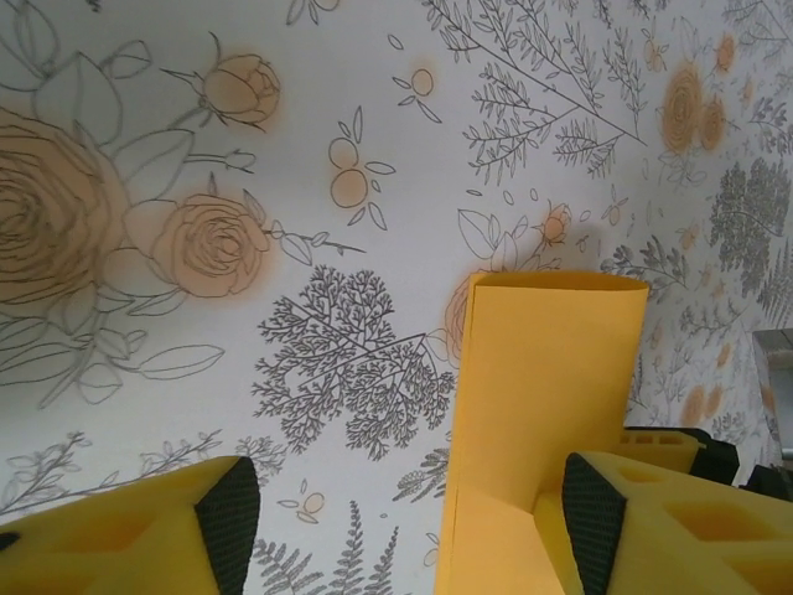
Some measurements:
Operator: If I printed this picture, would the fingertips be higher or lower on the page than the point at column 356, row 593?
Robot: higher
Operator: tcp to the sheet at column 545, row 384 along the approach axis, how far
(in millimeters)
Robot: 91
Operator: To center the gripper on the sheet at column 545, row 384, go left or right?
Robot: right
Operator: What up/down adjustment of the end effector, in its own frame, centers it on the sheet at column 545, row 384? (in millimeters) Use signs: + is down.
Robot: 45
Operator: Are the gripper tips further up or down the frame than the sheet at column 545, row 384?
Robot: down
